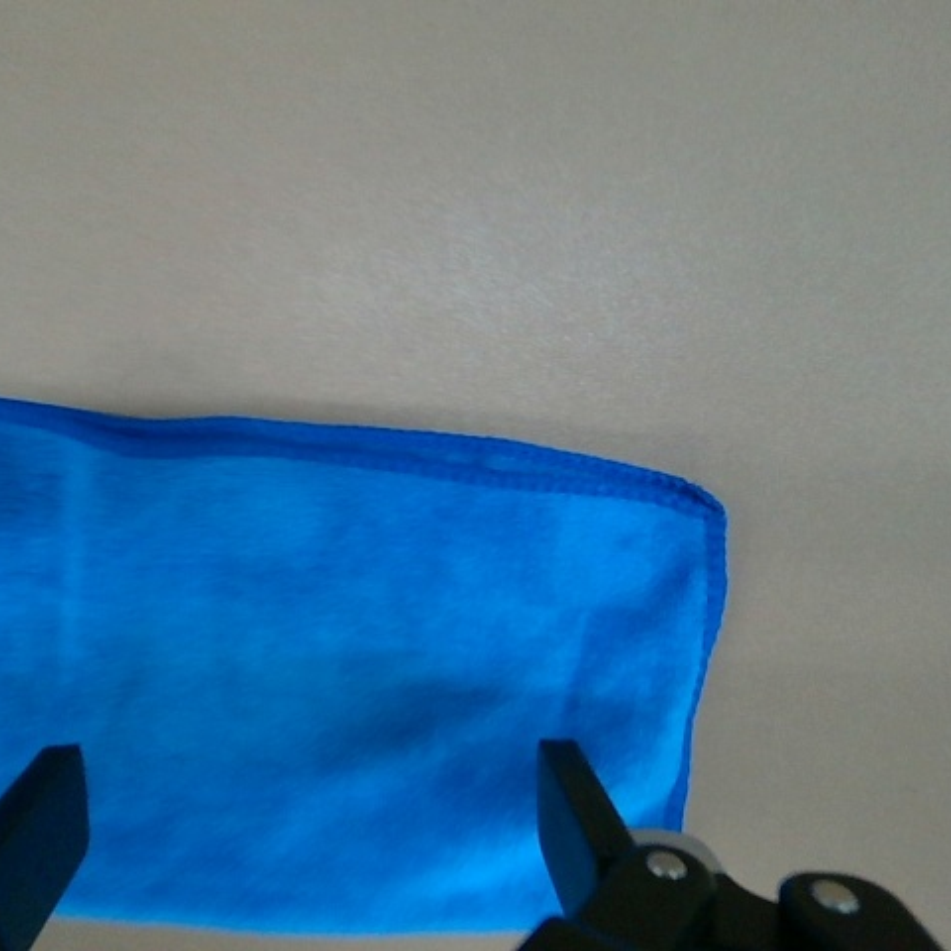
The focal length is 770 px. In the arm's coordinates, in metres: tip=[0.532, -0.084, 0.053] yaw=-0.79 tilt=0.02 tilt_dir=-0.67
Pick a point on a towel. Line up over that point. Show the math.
Towel: at (308, 638)
Where the gripper would land: (320, 669)
Gap right in the picture ≈ -0.004 m
Gap up in the picture ≈ 0.009 m
Picture right, in the arm's axes = (cos(yaw), sin(yaw)) = (cos(-0.79), sin(-0.79)) = (0.704, -0.710)
Picture up, in the arm's axes = (-sin(yaw), cos(yaw)) = (0.710, 0.704)
Move = gap right * picture right + gap up * picture up = -0.004 * (0.704, -0.710) + 0.009 * (0.710, 0.704) = (0.004, 0.009) m
Target = tip + move = (0.532, -0.084) + (0.004, 0.009) = (0.536, -0.075) m
Distance to move = sqrt(0.004^2 + 0.009^2) = 0.010 m
Lined up to begin with (within 0.02 m)? 0.010 < 0.02, so yes
